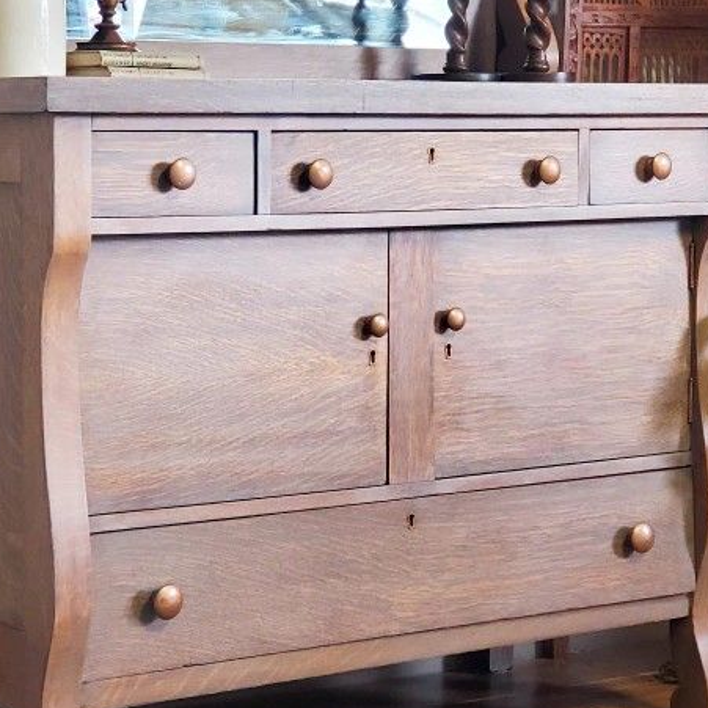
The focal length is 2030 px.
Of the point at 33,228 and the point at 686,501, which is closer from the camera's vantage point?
the point at 33,228

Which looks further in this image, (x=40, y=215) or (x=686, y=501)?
(x=686, y=501)

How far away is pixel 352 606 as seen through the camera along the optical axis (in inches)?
106

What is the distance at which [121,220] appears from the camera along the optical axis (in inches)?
95.1

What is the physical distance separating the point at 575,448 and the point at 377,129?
0.57 metres

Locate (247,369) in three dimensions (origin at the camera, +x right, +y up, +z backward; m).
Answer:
(-0.13, -0.02, -2.56)

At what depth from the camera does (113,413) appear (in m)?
2.46

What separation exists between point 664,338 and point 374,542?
0.57 metres

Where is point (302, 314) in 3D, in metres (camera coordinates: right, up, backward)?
(-0.07, 0.05, -2.60)

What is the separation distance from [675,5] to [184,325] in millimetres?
1407

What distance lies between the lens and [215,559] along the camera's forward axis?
2.56 m

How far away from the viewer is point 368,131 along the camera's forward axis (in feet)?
8.55

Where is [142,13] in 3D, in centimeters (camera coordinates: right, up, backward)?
(-31, 49, -292)

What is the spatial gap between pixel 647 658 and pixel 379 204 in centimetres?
120

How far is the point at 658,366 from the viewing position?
9.71 feet

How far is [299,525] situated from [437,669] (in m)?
0.82

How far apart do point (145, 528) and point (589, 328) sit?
74 centimetres

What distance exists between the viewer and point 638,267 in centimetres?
293

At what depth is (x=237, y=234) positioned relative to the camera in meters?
2.54

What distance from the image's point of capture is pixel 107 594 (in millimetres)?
2475

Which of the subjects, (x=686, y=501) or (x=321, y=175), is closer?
(x=321, y=175)
